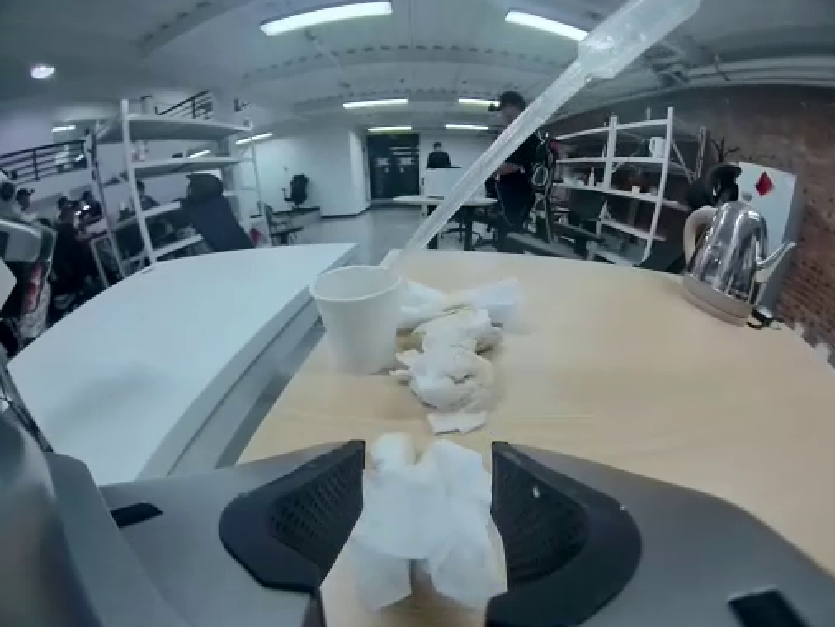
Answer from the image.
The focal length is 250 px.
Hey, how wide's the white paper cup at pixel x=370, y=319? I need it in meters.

0.056

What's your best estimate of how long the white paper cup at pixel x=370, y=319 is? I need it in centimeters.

9.0

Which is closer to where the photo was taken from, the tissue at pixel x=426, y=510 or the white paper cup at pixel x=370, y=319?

tissue

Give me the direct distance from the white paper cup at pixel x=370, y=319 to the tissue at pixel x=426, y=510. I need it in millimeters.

124

